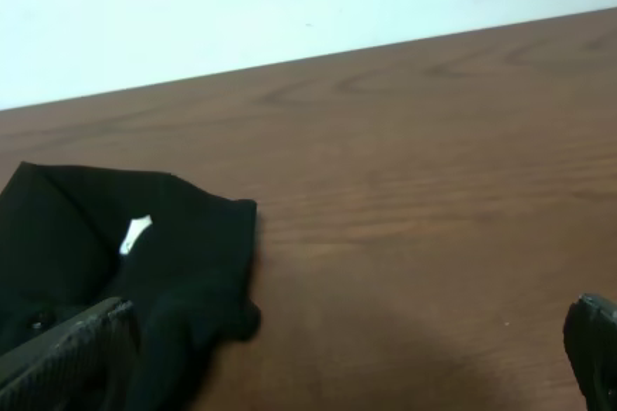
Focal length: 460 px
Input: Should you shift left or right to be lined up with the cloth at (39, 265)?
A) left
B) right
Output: A
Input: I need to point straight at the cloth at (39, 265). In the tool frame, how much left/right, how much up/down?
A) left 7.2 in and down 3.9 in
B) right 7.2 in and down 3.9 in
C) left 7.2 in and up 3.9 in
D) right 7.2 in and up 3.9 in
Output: A
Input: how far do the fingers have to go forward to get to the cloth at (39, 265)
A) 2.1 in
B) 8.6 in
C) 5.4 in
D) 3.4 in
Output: C
